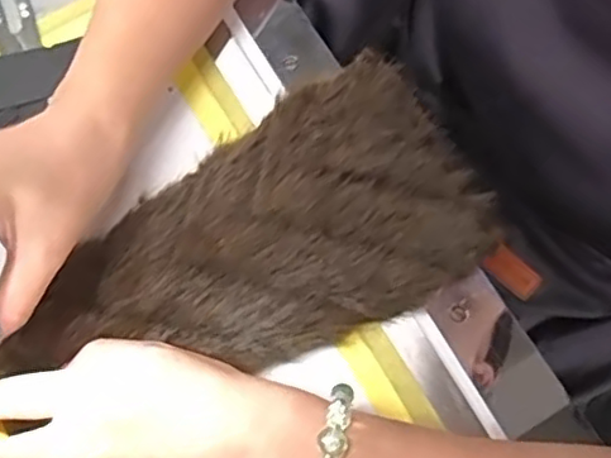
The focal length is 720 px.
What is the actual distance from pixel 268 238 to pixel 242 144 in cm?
5.3

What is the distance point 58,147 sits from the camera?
31.5cm

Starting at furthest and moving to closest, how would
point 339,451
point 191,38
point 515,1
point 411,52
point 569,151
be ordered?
point 411,52 > point 191,38 > point 569,151 > point 515,1 > point 339,451

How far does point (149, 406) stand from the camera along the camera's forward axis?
299 millimetres

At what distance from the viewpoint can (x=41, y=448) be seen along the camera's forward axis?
294mm

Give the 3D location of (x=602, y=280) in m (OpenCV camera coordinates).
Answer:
(0.204, 0.035, 0.492)

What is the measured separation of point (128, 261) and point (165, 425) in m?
0.088

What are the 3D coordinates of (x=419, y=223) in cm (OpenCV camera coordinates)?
(5.4, -0.3, 34.4)

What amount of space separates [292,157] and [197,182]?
49 millimetres

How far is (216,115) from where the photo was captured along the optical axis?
1.249 ft

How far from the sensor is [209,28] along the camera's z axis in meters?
0.378

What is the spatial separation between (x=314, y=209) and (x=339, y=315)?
5.2cm

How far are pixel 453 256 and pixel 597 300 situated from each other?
0.677 feet

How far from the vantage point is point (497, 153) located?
0.420 m

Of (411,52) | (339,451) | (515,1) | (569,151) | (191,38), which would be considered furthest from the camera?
(411,52)

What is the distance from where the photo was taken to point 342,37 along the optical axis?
567mm

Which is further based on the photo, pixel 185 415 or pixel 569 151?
pixel 569 151

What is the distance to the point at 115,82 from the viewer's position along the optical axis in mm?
338

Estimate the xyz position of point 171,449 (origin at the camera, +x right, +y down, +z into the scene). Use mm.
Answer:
(-53, 87, 285)

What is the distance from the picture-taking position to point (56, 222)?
310mm

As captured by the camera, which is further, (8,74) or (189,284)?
(8,74)

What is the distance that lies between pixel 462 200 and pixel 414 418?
10.6 centimetres
